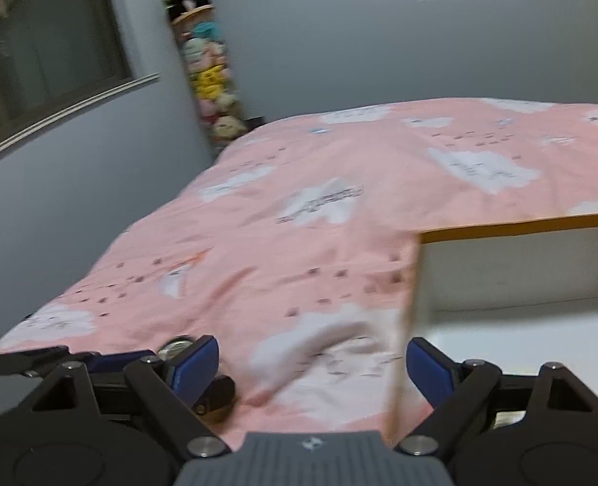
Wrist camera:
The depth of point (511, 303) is 344 mm.
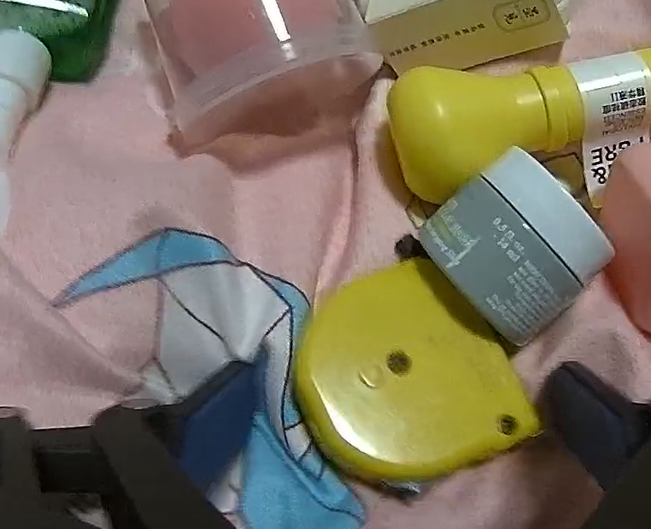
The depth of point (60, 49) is 172 mm.
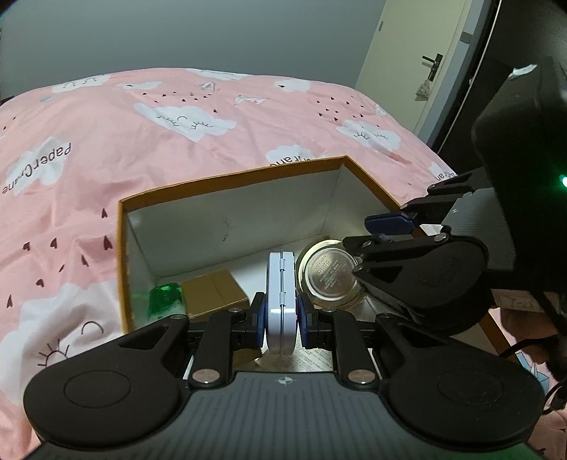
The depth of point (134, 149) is 363 mm.
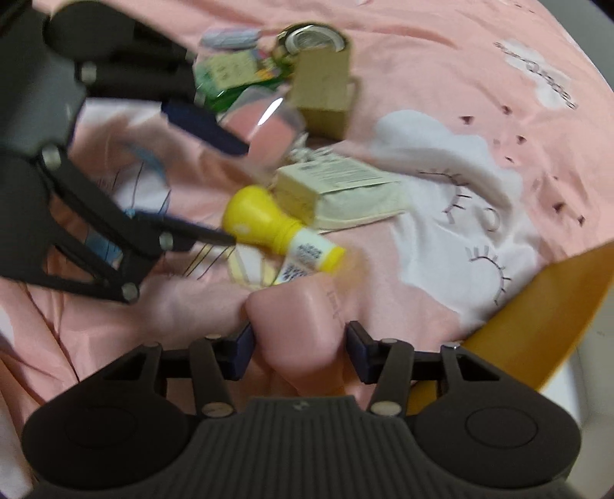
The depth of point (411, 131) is 205 mm.
